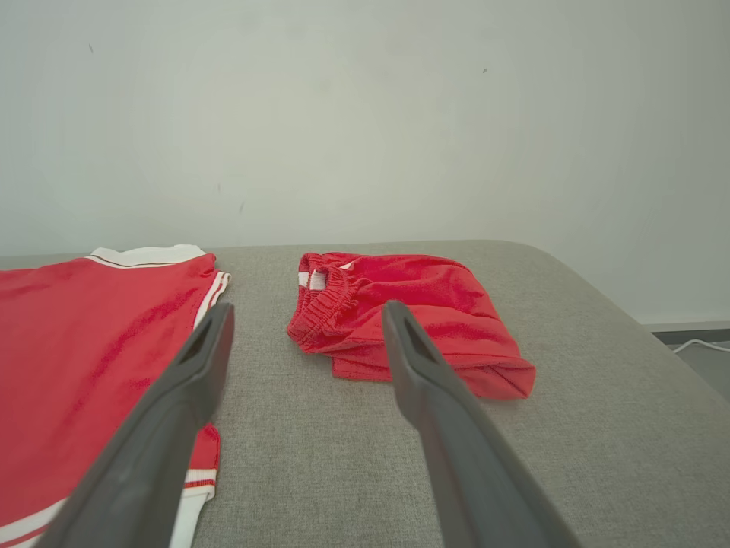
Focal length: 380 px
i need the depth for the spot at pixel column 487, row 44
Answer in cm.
54.7

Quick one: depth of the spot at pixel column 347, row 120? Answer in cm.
56.7

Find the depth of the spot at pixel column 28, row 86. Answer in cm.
47.2

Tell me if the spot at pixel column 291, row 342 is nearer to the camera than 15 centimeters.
no

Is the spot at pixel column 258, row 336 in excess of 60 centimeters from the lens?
no

